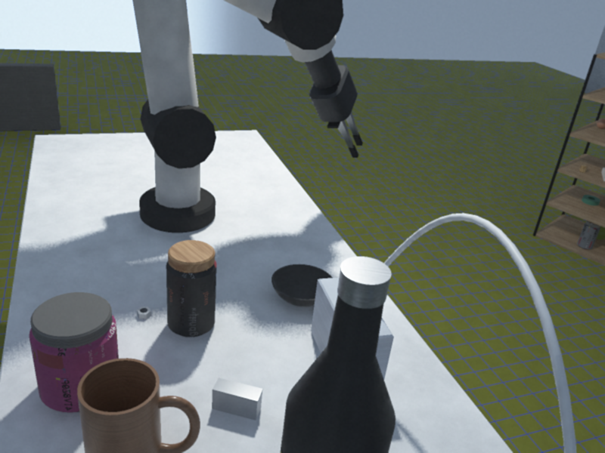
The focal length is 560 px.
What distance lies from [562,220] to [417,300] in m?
1.086

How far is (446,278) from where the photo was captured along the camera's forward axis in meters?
2.079

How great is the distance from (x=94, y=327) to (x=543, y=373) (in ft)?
4.860

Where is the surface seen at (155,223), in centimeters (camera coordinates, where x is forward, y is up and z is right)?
(93.6, 0.4, -24.5)

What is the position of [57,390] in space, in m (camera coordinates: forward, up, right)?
(0.572, -0.167, -0.250)

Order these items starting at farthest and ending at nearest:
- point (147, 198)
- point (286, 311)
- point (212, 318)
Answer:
point (147, 198), point (286, 311), point (212, 318)

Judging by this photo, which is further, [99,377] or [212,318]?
[212,318]

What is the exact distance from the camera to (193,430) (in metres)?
0.519

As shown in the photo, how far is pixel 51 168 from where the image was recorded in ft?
3.661

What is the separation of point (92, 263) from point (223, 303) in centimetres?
21.6

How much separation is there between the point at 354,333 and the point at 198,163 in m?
0.624

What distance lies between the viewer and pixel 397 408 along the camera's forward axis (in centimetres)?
64.4

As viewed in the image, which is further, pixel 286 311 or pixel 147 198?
pixel 147 198

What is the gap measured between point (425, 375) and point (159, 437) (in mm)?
335

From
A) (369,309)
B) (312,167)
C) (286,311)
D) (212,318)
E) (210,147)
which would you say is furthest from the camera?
(312,167)

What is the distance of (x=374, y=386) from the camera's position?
0.357 m

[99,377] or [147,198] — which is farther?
[147,198]

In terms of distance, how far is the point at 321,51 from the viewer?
86.6 centimetres

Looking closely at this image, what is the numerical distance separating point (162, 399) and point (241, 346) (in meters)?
0.213

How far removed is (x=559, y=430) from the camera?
1.476 metres

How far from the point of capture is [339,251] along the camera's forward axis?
0.941 meters

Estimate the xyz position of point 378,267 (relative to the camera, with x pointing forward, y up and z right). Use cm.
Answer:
(33.6, -2.5, 4.5)

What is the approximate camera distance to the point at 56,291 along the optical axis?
773 mm
